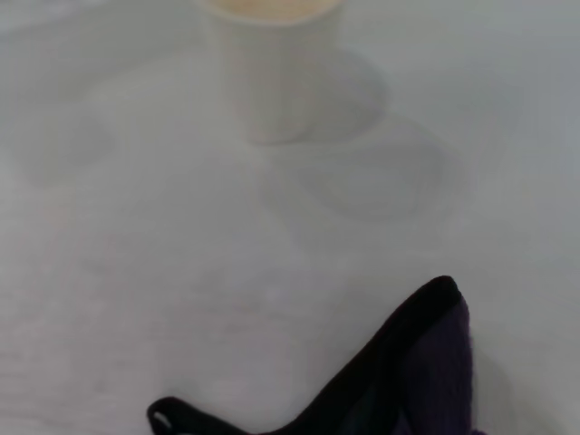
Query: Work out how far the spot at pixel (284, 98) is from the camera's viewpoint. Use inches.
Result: The spot at pixel (284, 98) sits about 11.3 in away.
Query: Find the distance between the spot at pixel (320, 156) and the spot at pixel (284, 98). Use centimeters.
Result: Somewhere around 3.9 cm.
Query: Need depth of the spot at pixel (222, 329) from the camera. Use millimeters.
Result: It's about 255 mm away.
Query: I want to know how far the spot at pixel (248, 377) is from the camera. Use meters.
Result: Approximately 0.244 m.
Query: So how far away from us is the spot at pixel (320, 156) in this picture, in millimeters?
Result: Roughly 306 mm.
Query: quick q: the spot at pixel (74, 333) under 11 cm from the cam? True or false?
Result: false
